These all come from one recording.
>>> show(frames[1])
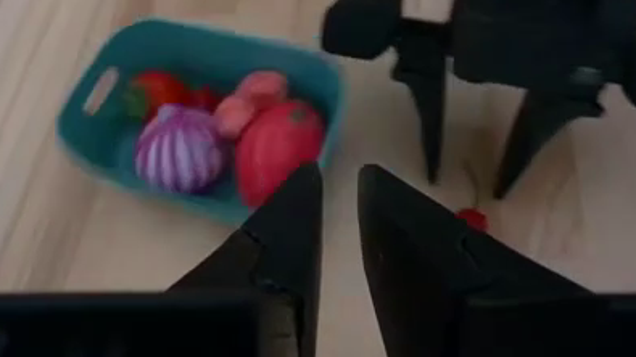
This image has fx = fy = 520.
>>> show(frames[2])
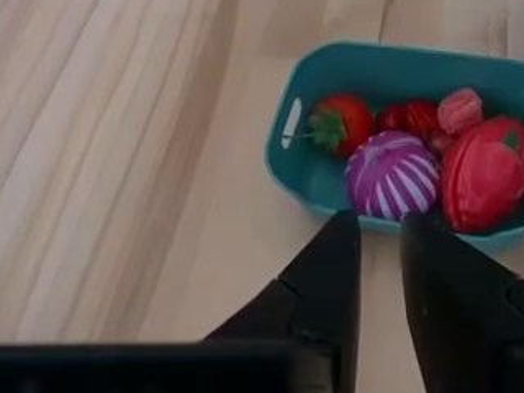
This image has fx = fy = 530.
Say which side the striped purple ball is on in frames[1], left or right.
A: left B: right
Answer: A: left
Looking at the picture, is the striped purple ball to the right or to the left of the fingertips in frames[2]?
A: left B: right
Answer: B: right
